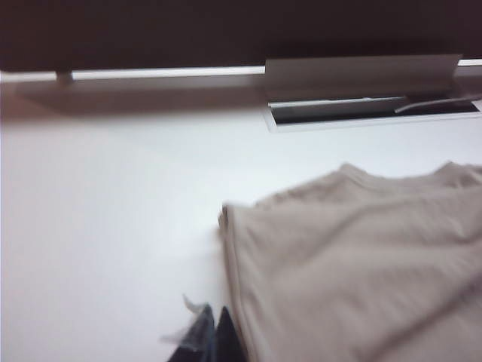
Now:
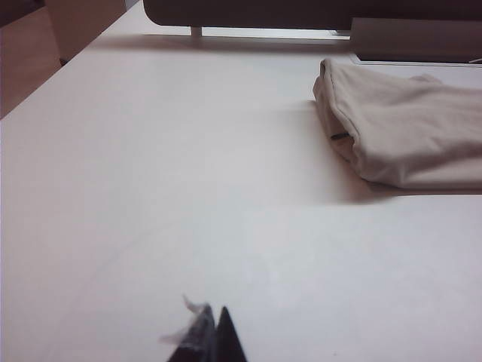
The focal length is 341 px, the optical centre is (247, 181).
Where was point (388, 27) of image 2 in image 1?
[306, 67]
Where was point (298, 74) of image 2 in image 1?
[201, 164]
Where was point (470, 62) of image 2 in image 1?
[397, 112]
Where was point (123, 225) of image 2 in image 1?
out of view
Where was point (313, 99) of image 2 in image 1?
[219, 225]
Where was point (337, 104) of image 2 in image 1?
[243, 300]
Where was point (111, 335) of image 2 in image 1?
out of view
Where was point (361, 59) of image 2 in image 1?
[276, 122]
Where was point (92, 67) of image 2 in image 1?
out of view
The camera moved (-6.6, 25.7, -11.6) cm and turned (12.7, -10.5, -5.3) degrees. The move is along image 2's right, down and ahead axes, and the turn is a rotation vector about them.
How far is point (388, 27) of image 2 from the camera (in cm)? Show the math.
In image 1: (306, 67)
Lens distortion: small
With the camera's turn undone = (306, 67) rotated by (-12.7, 10.5, 5.3) degrees = (376, 152)
Parallax in y = 152 − 27 = 125 px
Pixels from centre = 152 − 181 = -29 px
Depth = (focal length × move down − pixels from centre × move ahead) / parallax = (341 × 25.7 − (-29) × (-11.6)) / 125 = (8763.7 − 336.4) / 125 = 8427.3 / 125 = 67.4 cm
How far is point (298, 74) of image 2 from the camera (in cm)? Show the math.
In image 1: (201, 164)
Lens distortion: small
With the camera's turn undone = (201, 164) rotated by (-12.7, 10.5, 5.3) degrees = (262, 239)
Parallax in y = 239 − 74 = 165 px
Pixels from centre = 239 − 181 = 58 px
Depth = (focal length × move down − pixels from centre × move ahead) / parallax = (341 × 25.7 − 58 × (-11.6)) / 165 = (8763.7 − (-672.8)) / 165 = 9436.5 / 165 = 57.2 cm
